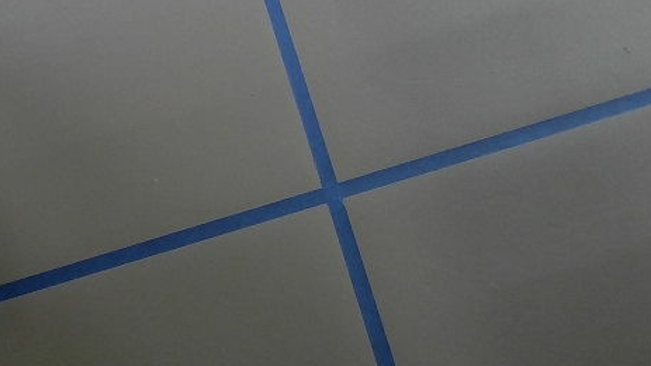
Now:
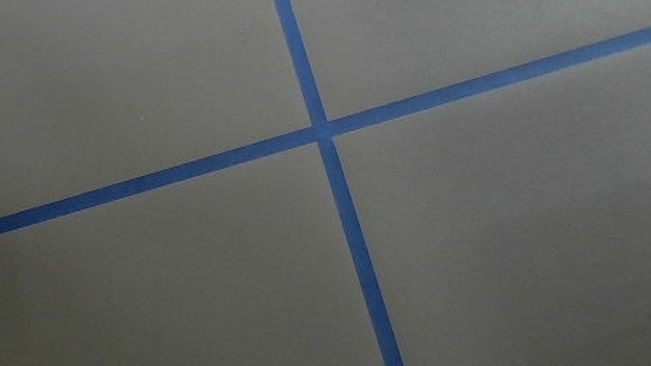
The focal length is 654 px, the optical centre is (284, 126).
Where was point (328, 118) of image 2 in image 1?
[338, 180]
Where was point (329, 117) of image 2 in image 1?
[339, 179]
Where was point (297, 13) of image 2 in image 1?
[306, 74]
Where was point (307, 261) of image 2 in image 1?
[318, 324]
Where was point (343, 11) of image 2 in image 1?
[352, 72]
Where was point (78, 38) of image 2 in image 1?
[91, 100]
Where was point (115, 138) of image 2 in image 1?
[129, 200]
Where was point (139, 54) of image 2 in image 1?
[151, 115]
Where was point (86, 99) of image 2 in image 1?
[99, 161]
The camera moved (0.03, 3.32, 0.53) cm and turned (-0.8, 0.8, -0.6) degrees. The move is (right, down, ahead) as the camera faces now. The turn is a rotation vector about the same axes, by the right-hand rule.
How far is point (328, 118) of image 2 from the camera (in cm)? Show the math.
Same point in image 1: (338, 180)
Lens distortion: small
Corrected for the turn = (338, 180) rotated by (0.8, -0.8, 0.6) degrees = (328, 171)
Disparity in y = 171 - 118 = 53 px
Pixels from centre = 171 - 126 = 45 px
Depth = (focal length × move down - pixels from centre × move ahead) / disparity = (654 × 3.32 - 45 × 0.53) / 53 = (2171.28 - 23.85) / 53 = 2147.43 / 53 = 40.5 cm
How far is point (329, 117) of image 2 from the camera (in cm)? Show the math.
Same point in image 1: (339, 179)
Lens distortion: small
Corrected for the turn = (339, 179) rotated by (0.8, -0.8, 0.6) degrees = (329, 170)
Disparity in y = 170 - 117 = 53 px
Pixels from centre = 170 - 126 = 44 px
Depth = (focal length × move down - pixels from centre × move ahead) / disparity = (654 × 3.32 - 44 × 0.53) / 53 = (2171.28 - 23.32) / 53 = 2147.96 / 53 = 40.5 cm
